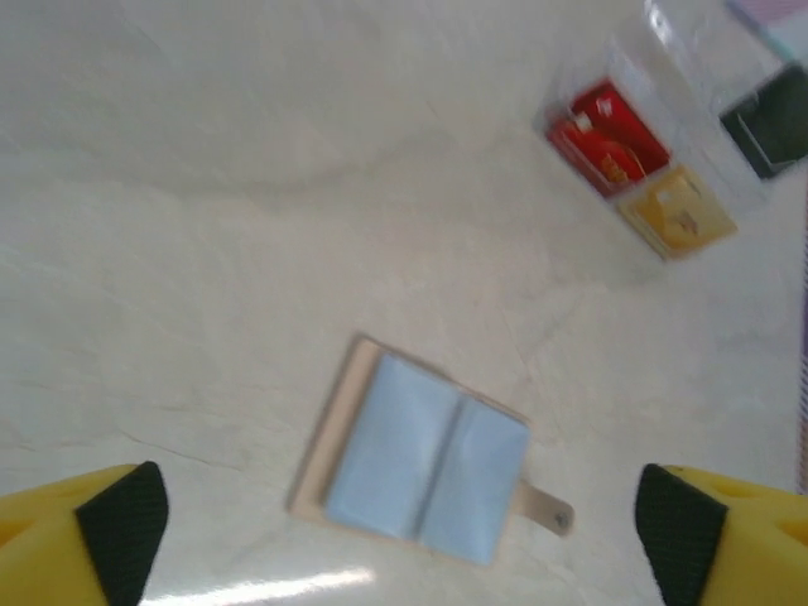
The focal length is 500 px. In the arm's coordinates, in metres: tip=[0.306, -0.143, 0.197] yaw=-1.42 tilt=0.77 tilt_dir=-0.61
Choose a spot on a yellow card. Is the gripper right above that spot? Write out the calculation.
Yellow card: pixel (679, 212)
Where the gripper would land: (196, 401)
Offset right in the image ~ 0.365 m
Offset up in the image ~ 0.134 m
Image right, in the arm's axes = (cos(yaw), sin(yaw)) = (cos(-1.42), sin(-1.42)) = (0.150, -0.989)
Image up, in the arm's axes = (-sin(yaw), cos(yaw)) = (0.989, 0.150)
Move = offset right * image right + offset up * image up = 0.365 * (0.150, -0.989) + 0.134 * (0.989, 0.150) = (0.187, -0.341) m
Goal = tip + move = (0.306, -0.143) + (0.187, -0.341) = (0.493, -0.484) m
Distance to move = sqrt(0.187**2 + (-0.341)**2) = 0.389 m
Lined up (within 0.02 m)? 0.389 >= 0.02, so no
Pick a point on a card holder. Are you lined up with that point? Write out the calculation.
Card holder: pixel (417, 455)
Where the gripper would land: (196, 401)
Offset right in the image ~ 0.126 m
Offset up in the image ~ -0.039 m
Image right, in the arm's axes = (cos(yaw), sin(yaw)) = (cos(-1.42), sin(-1.42)) = (0.150, -0.989)
Image up, in the arm's axes = (-sin(yaw), cos(yaw)) = (0.989, 0.150)
Move = offset right * image right + offset up * image up = 0.126 * (0.150, -0.989) + (-0.039) * (0.989, 0.150) = (-0.020, -0.130) m
Goal = tip + move = (0.306, -0.143) + (-0.020, -0.130) = (0.286, -0.273) m
Distance to move = sqrt((-0.020)**2 + (-0.130)**2) = 0.132 m
Lined up (within 0.02 m)? 0.132 >= 0.02, so no
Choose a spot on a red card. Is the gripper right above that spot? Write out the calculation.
Red card: pixel (606, 138)
Where the gripper would land: (196, 401)
Offset right in the image ~ 0.276 m
Offset up in the image ~ 0.179 m
Image right, in the arm's axes = (cos(yaw), sin(yaw)) = (cos(-1.42), sin(-1.42)) = (0.150, -0.989)
Image up, in the arm's axes = (-sin(yaw), cos(yaw)) = (0.989, 0.150)
Move = offset right * image right + offset up * image up = 0.276 * (0.150, -0.989) + 0.179 * (0.989, 0.150) = (0.218, -0.246) m
Goal = tip + move = (0.306, -0.143) + (0.218, -0.246) = (0.524, -0.389) m
Distance to move = sqrt(0.218**2 + (-0.246)**2) = 0.329 m
Lined up (within 0.02 m)? 0.329 >= 0.02, so no
